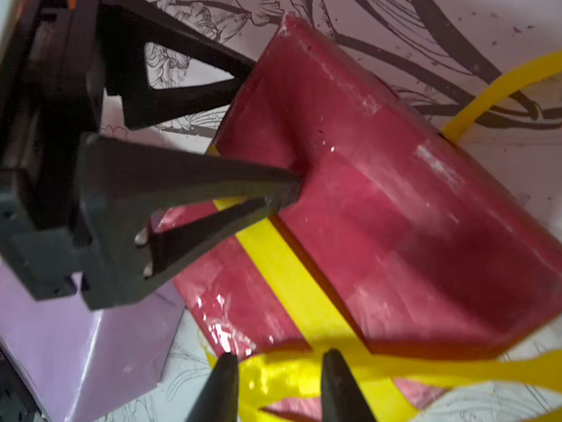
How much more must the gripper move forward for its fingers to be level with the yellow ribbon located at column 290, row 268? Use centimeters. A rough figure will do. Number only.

5

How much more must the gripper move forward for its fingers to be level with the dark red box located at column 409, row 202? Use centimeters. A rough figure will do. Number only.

4

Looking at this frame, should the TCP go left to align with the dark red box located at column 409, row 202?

No

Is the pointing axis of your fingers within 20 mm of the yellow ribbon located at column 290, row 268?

Yes

